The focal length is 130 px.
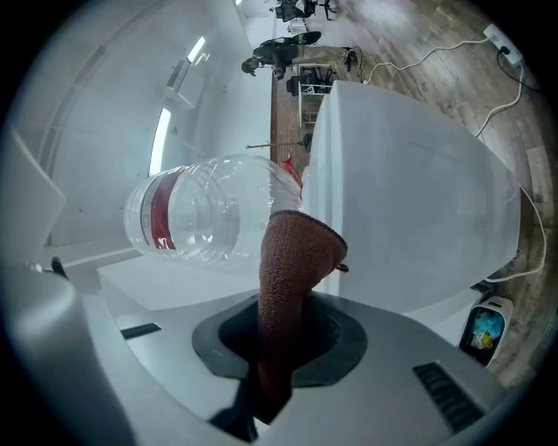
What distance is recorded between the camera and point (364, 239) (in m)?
0.103

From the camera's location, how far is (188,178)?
0.592ft

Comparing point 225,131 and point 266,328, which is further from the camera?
point 225,131

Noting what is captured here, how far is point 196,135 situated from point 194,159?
596 mm

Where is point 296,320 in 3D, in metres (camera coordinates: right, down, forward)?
(0.009, 0.063, 0.074)

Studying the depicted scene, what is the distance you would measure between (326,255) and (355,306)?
0.038m

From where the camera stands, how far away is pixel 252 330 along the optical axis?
0.240ft

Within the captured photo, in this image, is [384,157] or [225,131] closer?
[384,157]

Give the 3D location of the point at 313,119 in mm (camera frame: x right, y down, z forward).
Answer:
(695, -2367, 2465)

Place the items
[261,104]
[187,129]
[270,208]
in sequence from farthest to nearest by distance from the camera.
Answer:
[261,104] → [187,129] → [270,208]

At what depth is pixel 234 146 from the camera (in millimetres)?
2564

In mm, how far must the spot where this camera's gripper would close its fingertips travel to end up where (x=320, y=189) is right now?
104

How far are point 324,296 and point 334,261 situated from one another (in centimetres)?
2.6

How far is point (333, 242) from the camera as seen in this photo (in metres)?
0.085

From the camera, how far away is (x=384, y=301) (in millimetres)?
104

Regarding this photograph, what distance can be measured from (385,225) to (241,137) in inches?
129.19

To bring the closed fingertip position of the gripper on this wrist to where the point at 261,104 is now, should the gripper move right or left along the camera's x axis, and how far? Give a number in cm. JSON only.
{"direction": "left", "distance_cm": 48.1}

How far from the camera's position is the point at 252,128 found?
2521mm

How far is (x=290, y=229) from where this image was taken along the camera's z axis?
82mm

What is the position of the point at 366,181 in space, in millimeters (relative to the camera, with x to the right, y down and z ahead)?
(71, -36, 98)

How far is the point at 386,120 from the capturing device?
0.291 feet

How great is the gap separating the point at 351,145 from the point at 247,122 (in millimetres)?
3417

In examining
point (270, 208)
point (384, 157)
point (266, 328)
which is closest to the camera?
point (266, 328)

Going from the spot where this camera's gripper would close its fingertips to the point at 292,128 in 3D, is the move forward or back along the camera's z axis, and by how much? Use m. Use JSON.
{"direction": "forward", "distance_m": 2.455}

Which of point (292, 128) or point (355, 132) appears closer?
point (355, 132)

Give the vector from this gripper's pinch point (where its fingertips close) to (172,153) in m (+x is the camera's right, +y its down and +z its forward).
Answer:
(-2.100, -1.401, 1.778)

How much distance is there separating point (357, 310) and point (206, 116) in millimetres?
4070
